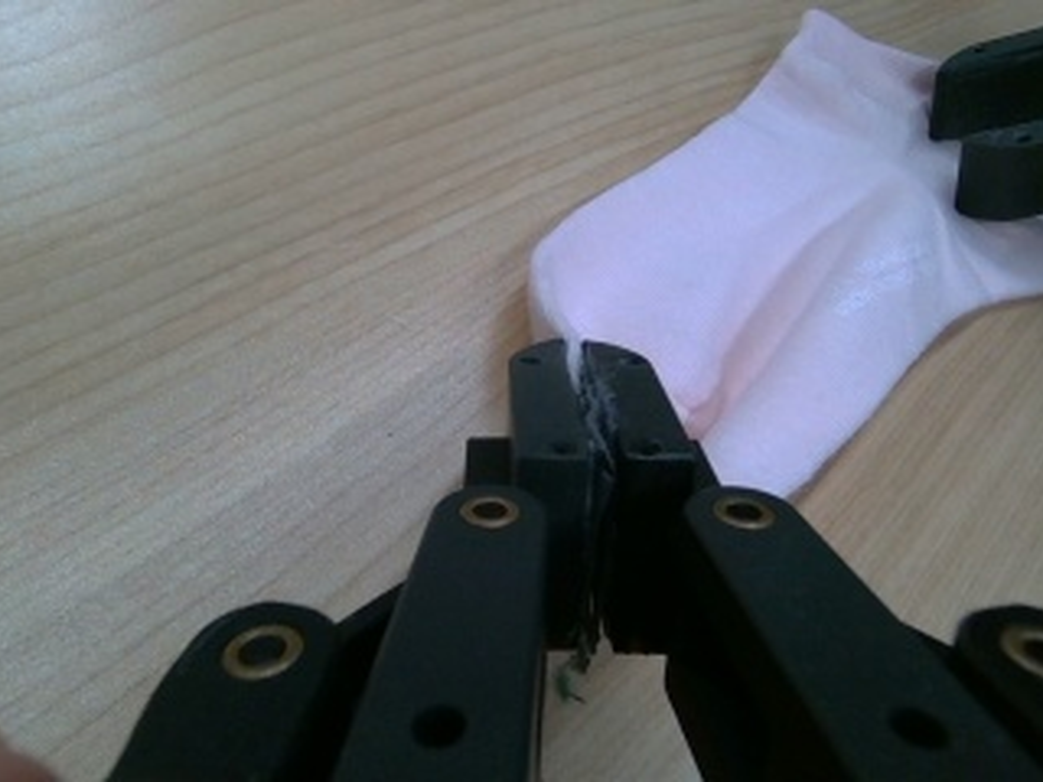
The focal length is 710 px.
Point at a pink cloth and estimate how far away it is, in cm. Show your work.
Location: (777, 262)
Edge pixels: (689, 144), (892, 382)
Size in the image = √((892 - 689)² + (382 - 144)²) = 313 px
True size ≈ 6.8 cm
Distance = focal length × true size / size in the image = 710 × 6.8 / 313 = 15.4 cm
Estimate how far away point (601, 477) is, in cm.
7.9
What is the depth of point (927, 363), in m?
0.15
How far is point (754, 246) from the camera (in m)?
0.15
